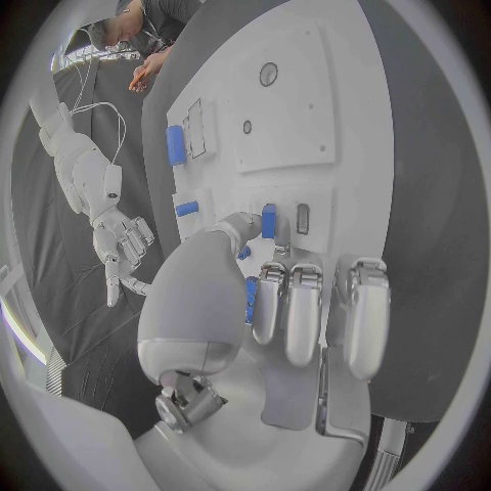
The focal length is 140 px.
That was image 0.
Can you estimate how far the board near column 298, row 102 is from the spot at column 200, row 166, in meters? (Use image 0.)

Around 0.172 meters

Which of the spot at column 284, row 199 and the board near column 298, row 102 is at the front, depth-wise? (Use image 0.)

The board near column 298, row 102

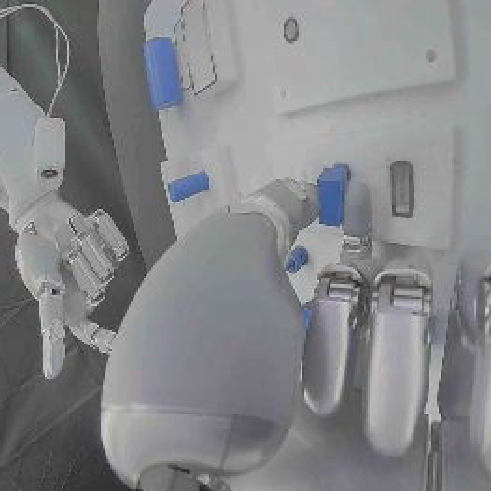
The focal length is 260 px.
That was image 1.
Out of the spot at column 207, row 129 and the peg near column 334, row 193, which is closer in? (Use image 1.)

The peg near column 334, row 193

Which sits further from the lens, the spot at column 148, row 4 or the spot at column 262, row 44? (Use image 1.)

The spot at column 148, row 4

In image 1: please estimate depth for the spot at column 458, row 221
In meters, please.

Around 0.090 meters

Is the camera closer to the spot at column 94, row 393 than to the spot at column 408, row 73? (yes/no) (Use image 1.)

No

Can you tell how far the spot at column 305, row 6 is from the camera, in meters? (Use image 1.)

Around 0.112 meters

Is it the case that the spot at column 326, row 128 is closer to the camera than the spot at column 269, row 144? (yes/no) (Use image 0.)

Yes

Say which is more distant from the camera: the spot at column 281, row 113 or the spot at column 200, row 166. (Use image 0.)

The spot at column 200, row 166

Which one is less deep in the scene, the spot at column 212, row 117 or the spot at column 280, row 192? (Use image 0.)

The spot at column 280, row 192

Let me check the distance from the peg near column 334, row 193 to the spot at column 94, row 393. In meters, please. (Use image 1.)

Around 1.238 meters

